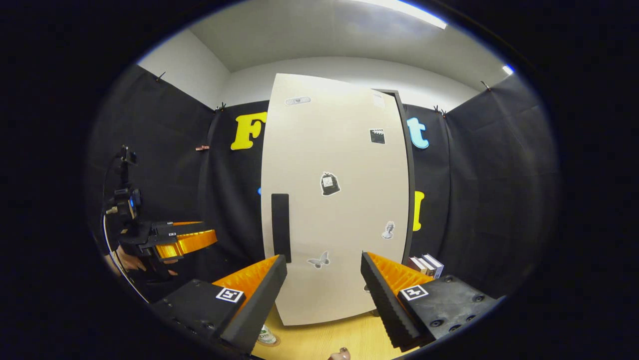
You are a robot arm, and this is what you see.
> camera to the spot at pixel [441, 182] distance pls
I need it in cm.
Somewhere near 83.1 cm.
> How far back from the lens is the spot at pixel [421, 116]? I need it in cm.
Estimated at 88.3 cm.
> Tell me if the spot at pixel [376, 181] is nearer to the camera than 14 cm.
no
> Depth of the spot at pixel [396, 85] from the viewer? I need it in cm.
Approximately 104.8 cm.
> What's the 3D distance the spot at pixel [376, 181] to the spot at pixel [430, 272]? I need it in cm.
About 44.9 cm.
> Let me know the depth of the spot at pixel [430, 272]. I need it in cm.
38.5 cm.
